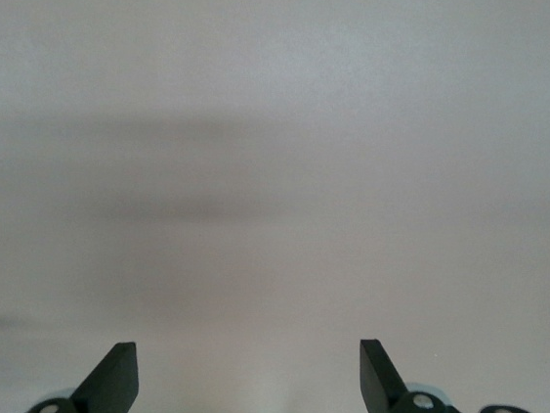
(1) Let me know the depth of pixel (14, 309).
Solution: approximately 563 millimetres
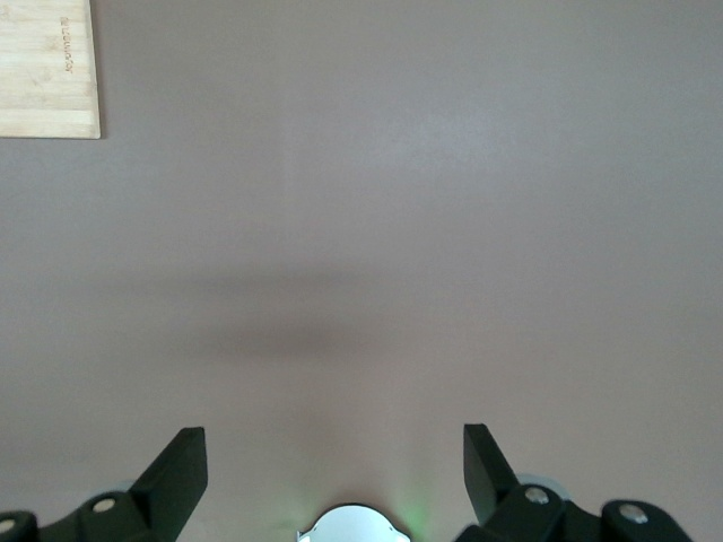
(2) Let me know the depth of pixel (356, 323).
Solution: approximately 660 millimetres
